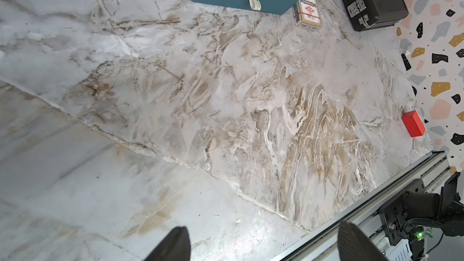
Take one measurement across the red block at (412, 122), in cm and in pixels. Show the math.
Physical span ≈ 6.6 cm
Endpoints: (408, 112), (419, 136)
Span in the image = sqrt((419 - 408)^2 + (136 - 112)^2) = 26 px
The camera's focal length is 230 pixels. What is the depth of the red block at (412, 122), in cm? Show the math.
Depth = focal length * physical span / span in the image = 230 * 6.6 / 26 = 58.4 cm
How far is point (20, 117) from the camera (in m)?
0.20
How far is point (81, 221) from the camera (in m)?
0.21
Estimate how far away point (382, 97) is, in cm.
57.5
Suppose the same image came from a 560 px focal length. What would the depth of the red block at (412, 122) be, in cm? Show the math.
Depth = focal length * physical span / span in the image = 560 * 6.6 / 26 = 142.2 cm
